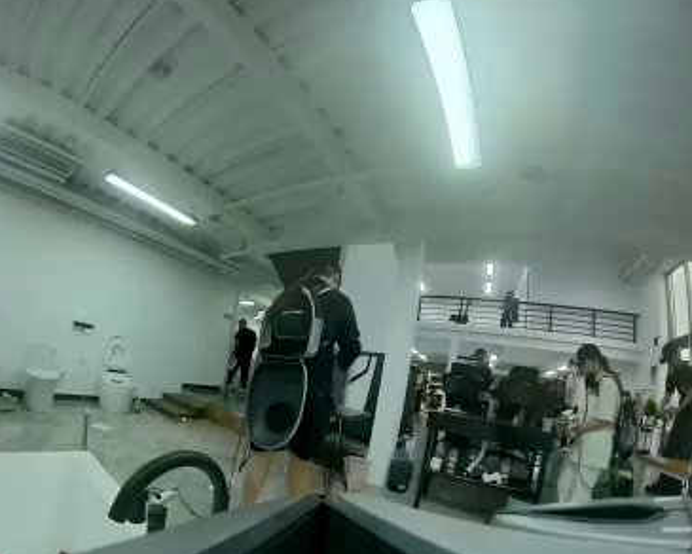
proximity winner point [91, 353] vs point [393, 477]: Point [393, 477]
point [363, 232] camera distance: 11.4 feet
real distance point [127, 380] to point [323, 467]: 9.3 feet
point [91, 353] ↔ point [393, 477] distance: 13.7 feet
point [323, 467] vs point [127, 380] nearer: Point [323, 467]
